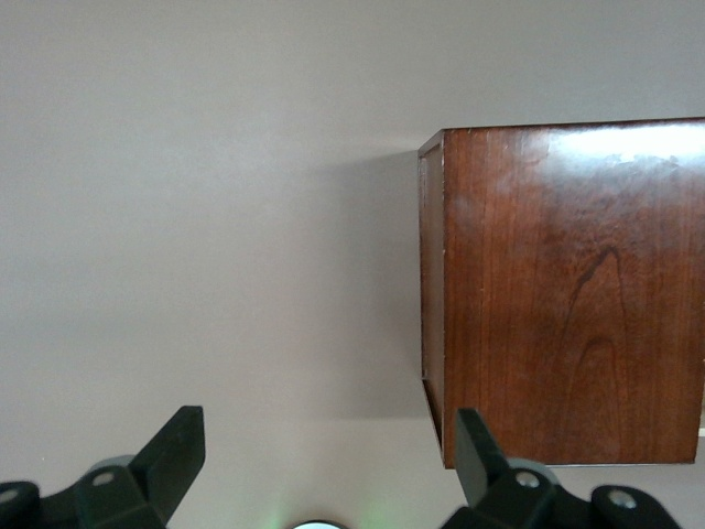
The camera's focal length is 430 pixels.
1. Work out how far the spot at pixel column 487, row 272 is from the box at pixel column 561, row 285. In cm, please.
Best guess: 7.2 cm.
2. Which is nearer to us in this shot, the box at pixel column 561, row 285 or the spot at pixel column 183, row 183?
It looks like the box at pixel column 561, row 285 is nearer.
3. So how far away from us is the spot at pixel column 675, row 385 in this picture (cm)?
I'd estimate 42.0 cm.
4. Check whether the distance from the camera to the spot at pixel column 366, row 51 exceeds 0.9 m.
no
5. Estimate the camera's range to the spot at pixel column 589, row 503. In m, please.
I'd say 0.101 m.
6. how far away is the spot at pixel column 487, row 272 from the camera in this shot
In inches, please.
16.0 in or so.
